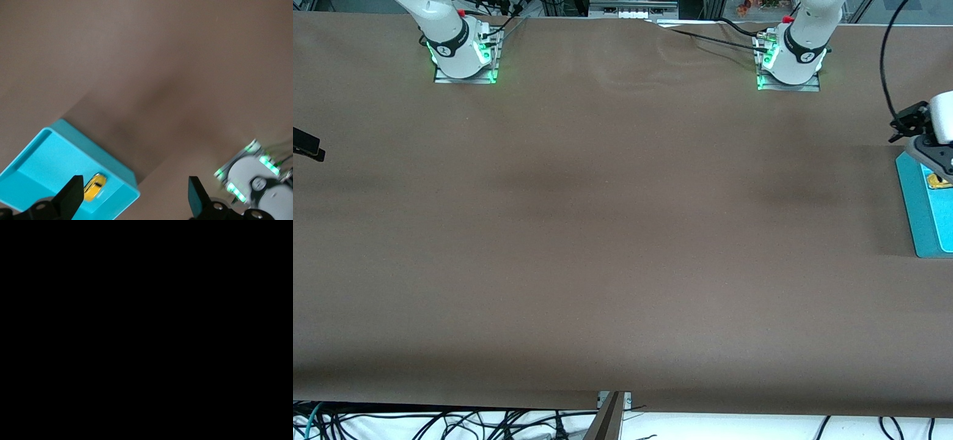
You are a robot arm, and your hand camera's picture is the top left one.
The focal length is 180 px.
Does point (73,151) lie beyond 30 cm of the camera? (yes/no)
yes
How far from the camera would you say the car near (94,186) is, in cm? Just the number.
55.0
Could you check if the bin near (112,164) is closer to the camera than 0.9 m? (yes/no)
yes
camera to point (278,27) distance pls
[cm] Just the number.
52.7
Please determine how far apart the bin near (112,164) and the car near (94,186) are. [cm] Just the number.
10.0
